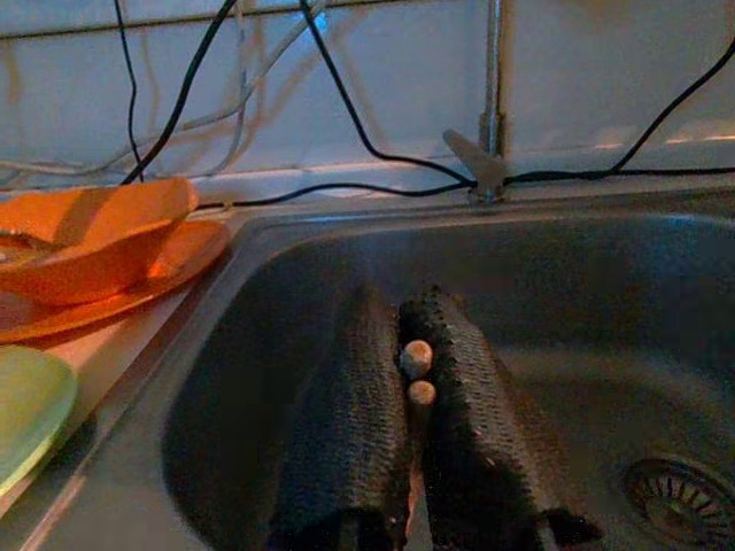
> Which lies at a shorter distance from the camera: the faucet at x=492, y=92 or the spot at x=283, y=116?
The faucet at x=492, y=92
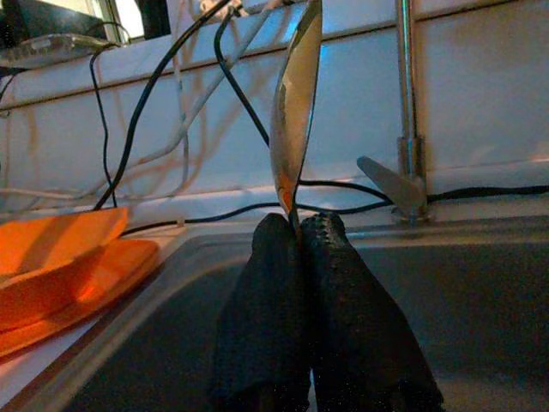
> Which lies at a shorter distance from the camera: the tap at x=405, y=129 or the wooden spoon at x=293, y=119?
The wooden spoon
